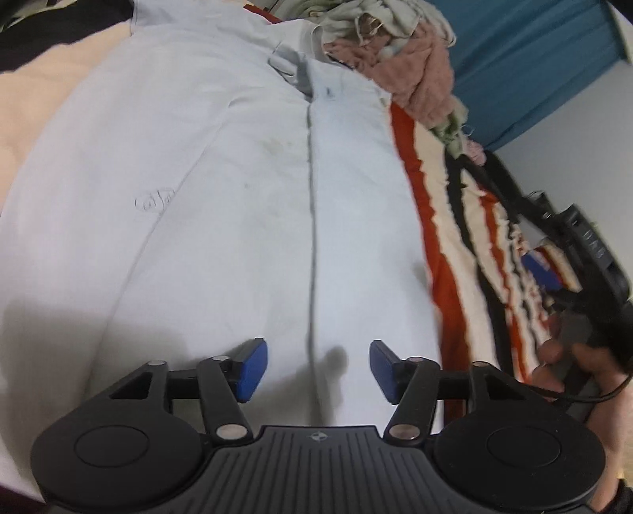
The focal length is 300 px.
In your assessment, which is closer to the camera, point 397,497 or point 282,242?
point 397,497

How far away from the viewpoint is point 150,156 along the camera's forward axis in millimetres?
157

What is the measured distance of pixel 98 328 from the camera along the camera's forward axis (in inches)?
4.23

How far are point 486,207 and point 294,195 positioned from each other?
74.3 cm

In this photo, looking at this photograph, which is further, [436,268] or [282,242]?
[436,268]

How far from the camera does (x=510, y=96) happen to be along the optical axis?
1.418 m

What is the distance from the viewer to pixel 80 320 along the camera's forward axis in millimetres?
101

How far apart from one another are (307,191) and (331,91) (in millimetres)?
231

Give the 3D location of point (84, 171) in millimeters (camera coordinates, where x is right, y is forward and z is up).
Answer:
(-138, 122, 60)

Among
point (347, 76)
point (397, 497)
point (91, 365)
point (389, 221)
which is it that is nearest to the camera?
point (397, 497)

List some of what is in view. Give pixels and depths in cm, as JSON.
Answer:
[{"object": "pale blue T-shirt", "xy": [245, 189], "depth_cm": 19.8}]

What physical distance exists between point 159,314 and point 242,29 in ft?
1.411

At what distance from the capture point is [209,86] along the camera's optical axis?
220 mm

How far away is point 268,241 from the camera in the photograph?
0.625 ft

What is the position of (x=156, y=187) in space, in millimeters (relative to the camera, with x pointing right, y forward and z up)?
(-100, 153, 53)

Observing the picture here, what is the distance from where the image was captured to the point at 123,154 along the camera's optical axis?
14.4 centimetres

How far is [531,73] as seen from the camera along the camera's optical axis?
48.09 inches

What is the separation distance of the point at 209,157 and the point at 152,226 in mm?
74
